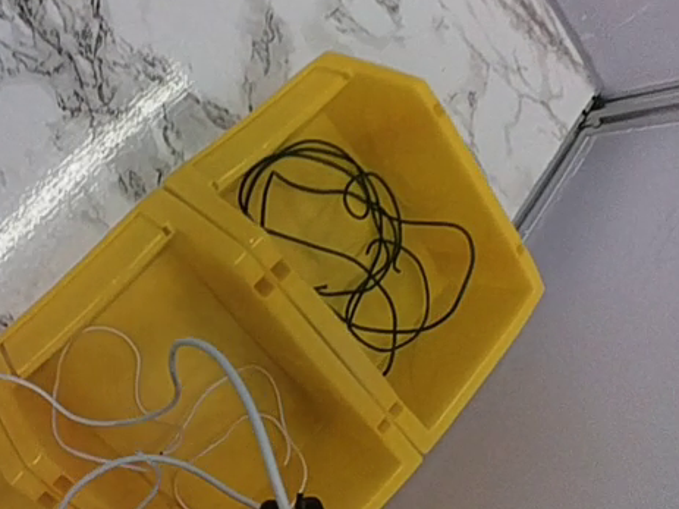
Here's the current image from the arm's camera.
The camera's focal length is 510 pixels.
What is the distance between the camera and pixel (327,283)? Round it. 30 cm.
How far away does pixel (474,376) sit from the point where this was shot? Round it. 25 cm.
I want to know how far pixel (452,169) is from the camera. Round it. 25 cm.
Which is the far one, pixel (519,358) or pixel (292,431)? Pixel (519,358).
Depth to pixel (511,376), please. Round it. 34 cm.
